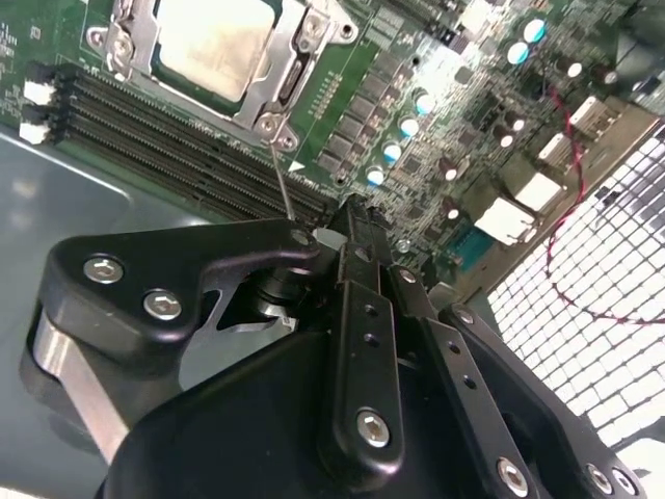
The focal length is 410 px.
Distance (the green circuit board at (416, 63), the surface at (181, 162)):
122 mm.
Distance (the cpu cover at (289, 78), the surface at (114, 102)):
85 mm.
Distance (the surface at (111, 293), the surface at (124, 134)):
163 mm.
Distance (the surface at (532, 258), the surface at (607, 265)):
38 mm.
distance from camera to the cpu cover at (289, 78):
180 mm.
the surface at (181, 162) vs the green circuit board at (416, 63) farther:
The surface at (181, 162).
